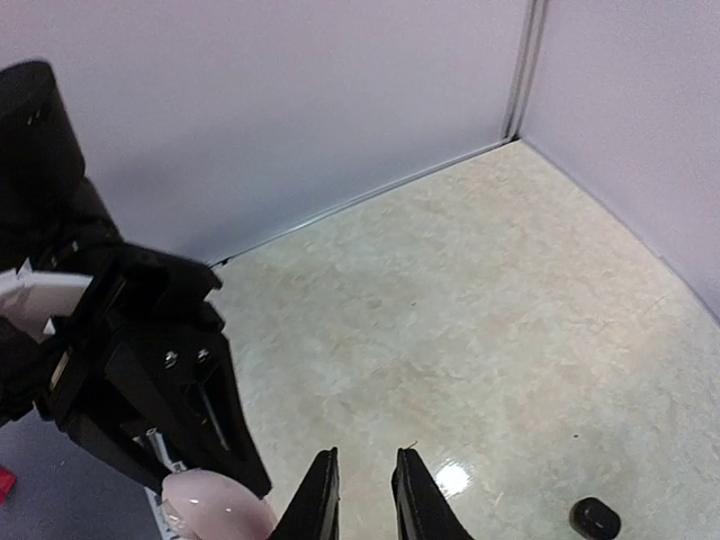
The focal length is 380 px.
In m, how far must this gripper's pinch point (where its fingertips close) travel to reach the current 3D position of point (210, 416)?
0.080

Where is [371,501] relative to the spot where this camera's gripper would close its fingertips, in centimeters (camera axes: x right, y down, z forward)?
(1.0, 19.5, 26.5)

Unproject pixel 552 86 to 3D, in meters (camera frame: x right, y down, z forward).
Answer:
(0.364, -0.347, 0.613)

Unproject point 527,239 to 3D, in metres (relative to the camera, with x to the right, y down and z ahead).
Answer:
(0.262, -0.046, 0.569)

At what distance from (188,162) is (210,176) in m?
0.042

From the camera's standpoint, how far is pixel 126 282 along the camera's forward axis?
0.126 metres

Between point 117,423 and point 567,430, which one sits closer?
point 117,423

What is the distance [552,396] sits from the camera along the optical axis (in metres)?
0.416

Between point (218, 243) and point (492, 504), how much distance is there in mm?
536

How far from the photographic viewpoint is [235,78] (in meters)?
0.418

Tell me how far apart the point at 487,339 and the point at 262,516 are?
1.339 feet

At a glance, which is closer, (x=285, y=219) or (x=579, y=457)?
(x=579, y=457)

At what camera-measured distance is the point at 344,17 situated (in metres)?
0.427

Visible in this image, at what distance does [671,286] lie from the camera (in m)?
0.500

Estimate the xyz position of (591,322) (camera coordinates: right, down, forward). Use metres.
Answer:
(0.325, 0.076, 0.474)

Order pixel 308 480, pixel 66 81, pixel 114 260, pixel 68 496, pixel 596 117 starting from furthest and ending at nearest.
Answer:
1. pixel 596 117
2. pixel 68 496
3. pixel 66 81
4. pixel 114 260
5. pixel 308 480

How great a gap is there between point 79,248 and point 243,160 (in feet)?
1.286

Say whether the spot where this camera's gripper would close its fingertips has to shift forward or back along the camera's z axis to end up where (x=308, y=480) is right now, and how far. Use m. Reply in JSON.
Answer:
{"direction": "back", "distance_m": 0.018}

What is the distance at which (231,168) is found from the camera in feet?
1.670

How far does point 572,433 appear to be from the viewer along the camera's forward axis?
38.5 centimetres

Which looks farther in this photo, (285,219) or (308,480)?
(285,219)

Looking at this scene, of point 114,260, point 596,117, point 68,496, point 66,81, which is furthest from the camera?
point 596,117

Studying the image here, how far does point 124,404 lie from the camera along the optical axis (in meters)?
0.137

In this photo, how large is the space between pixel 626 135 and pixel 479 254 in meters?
0.346

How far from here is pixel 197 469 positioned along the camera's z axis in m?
0.118

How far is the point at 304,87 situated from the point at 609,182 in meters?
0.555

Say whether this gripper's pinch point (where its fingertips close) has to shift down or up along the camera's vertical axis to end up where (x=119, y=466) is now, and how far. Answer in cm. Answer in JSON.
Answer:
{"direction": "down", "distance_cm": 2.5}
